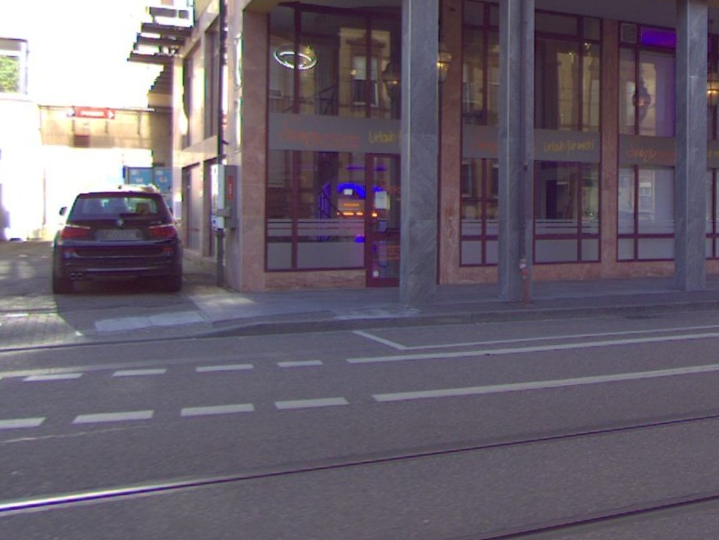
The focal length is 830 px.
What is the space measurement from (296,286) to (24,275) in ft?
17.6

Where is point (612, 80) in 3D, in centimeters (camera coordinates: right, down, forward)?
(511, -367, 1616)

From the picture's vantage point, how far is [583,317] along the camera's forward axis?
36.9ft

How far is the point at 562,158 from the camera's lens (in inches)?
699

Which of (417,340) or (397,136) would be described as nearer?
(417,340)

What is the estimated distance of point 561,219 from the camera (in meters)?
16.0

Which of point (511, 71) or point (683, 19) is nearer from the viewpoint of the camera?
point (511, 71)

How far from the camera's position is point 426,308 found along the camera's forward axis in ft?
38.7

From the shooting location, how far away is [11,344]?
10391 mm

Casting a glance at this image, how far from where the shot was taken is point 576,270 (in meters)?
16.2

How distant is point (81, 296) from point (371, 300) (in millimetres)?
4432

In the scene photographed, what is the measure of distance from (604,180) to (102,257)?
30.2 ft

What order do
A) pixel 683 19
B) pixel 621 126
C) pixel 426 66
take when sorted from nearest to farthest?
1. pixel 426 66
2. pixel 683 19
3. pixel 621 126

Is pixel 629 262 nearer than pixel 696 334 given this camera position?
No

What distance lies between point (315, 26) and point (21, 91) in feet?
55.4

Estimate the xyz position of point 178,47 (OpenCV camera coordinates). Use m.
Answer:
(-4.39, -5.32, 21.63)

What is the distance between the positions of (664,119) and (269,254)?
341 inches

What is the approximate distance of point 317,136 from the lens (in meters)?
14.5

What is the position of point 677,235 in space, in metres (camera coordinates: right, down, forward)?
(5.50, -0.54, 13.83)

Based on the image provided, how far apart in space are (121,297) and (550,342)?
6.98 metres

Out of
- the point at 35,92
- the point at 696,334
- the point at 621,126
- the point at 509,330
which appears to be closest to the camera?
the point at 696,334

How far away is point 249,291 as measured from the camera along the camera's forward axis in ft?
46.3

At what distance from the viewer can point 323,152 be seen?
16.9 meters
